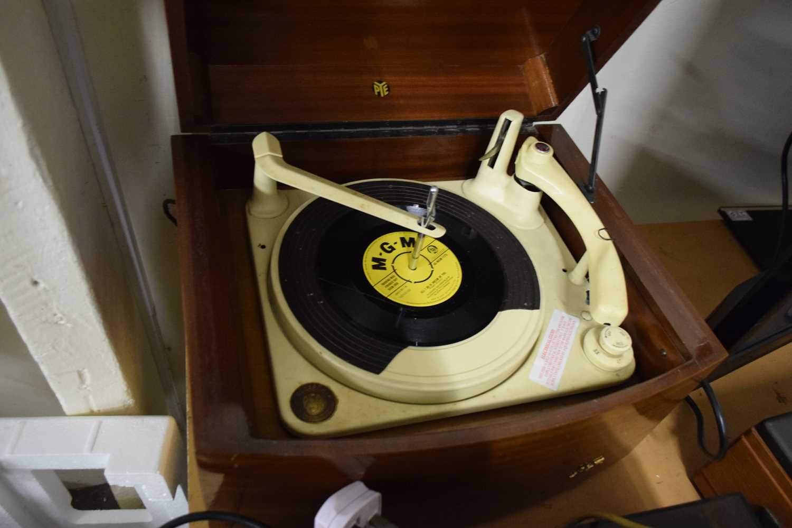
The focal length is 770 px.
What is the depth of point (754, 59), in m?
0.98
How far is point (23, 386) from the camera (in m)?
0.87
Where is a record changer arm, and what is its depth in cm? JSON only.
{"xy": [316, 186], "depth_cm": 64.7}
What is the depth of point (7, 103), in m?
0.50
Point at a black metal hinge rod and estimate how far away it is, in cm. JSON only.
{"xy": [598, 109], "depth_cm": 70.7}
